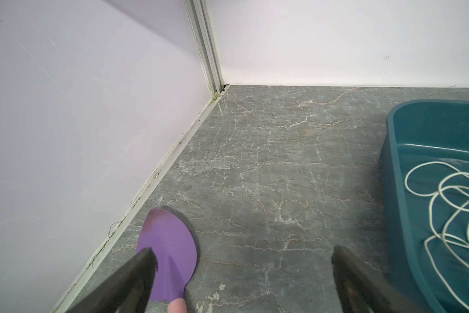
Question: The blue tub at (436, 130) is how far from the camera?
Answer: 234 mm

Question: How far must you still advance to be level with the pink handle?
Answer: 32 mm

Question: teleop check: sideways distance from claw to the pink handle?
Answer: 59 mm left

